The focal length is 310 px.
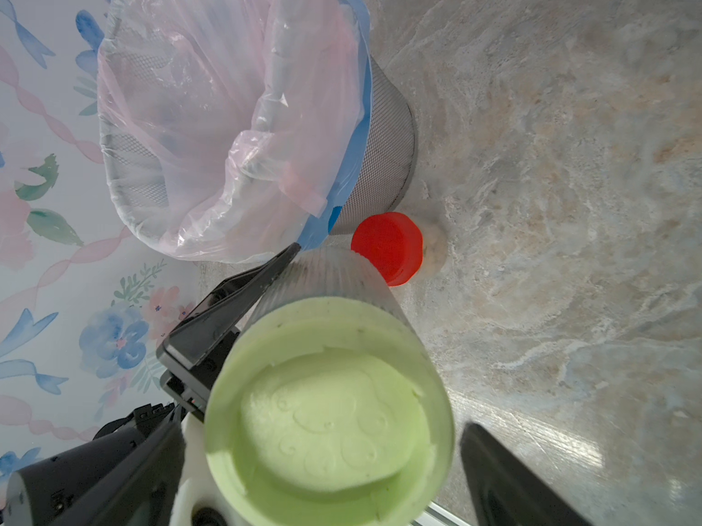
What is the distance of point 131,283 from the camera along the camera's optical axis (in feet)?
2.071

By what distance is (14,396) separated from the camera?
48.7cm

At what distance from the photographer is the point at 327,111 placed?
8.43 inches

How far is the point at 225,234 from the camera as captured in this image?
20.9 centimetres

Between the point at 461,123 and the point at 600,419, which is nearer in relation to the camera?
the point at 600,419

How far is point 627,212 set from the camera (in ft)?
1.037

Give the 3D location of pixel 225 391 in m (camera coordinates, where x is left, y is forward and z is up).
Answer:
(0.036, 0.085, -0.034)

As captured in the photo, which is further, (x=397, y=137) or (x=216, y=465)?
(x=397, y=137)

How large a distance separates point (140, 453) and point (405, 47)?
0.490m

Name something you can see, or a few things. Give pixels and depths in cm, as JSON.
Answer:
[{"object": "red-lidded jar", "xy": [387, 247], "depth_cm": 30.6}]

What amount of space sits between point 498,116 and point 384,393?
0.374 meters

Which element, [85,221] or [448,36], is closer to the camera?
[448,36]

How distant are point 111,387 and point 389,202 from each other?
68.3cm

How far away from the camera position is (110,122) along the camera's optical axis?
0.979 feet

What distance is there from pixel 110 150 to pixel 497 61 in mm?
436

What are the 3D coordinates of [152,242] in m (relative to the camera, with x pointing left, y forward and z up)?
(0.169, 0.246, 0.016)

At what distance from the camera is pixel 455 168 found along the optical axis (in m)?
0.396

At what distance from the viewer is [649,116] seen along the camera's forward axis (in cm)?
30.7
